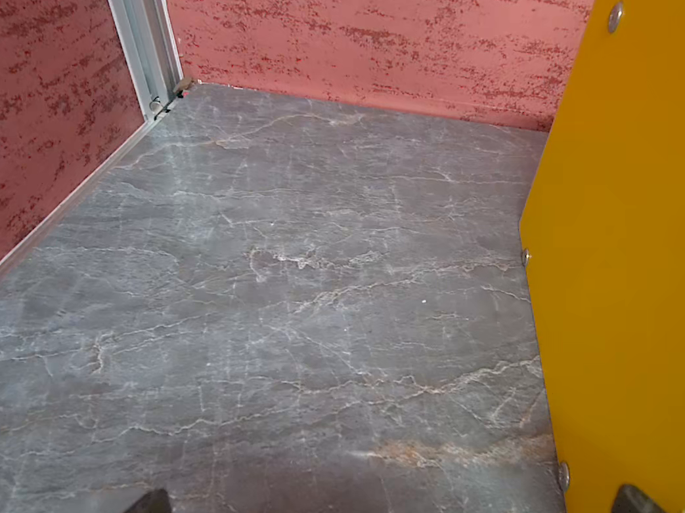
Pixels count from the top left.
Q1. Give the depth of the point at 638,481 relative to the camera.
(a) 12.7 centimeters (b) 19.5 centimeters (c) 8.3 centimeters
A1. (a)

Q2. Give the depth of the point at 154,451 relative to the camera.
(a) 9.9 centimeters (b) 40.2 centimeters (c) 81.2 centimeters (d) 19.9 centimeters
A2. (d)

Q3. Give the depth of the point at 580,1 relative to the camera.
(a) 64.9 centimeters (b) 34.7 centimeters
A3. (b)

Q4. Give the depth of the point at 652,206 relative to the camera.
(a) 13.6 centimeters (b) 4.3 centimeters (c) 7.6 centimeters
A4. (a)

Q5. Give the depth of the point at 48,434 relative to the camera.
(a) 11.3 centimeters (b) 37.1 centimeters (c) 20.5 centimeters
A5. (c)

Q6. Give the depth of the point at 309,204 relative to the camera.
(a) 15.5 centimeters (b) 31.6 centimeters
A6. (b)

